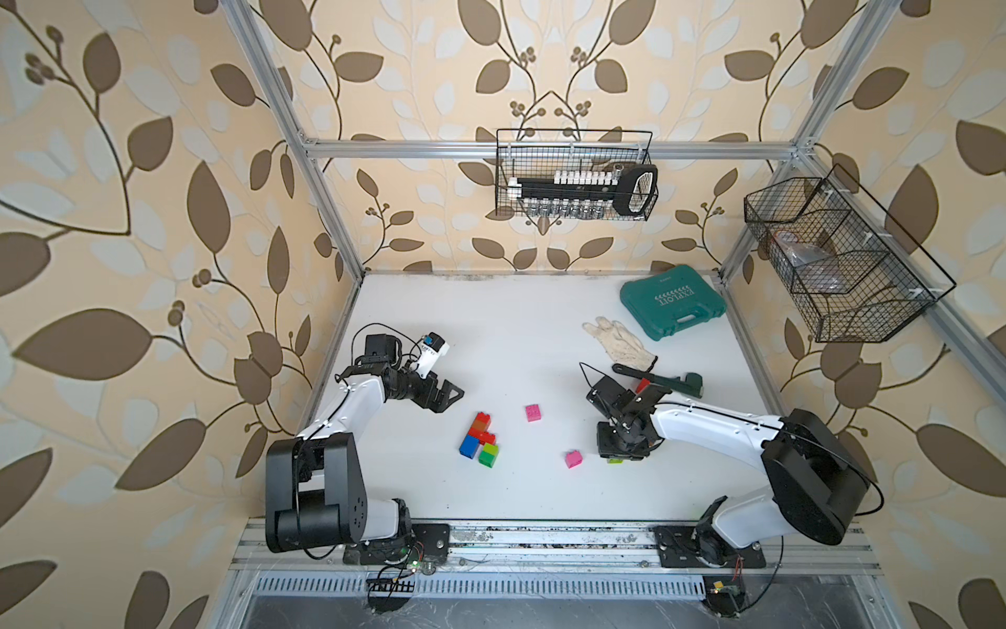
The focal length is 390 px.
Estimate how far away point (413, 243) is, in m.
1.182
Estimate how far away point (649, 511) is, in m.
0.810
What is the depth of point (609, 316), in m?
1.116
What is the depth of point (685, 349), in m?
1.055
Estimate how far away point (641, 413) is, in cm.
61.4
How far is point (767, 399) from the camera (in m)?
0.975
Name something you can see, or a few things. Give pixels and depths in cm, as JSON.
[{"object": "dark blue lego brick", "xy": [469, 446], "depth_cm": 87.9}, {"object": "dark green lego brick", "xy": [486, 458], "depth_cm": 84.5}, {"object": "white work glove", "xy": [621, 345], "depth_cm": 104.5}, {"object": "black pipe wrench", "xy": [692, 382], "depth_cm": 97.4}, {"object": "green plastic tool case", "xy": [664, 301], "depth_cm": 109.0}]
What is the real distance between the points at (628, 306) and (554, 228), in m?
0.313
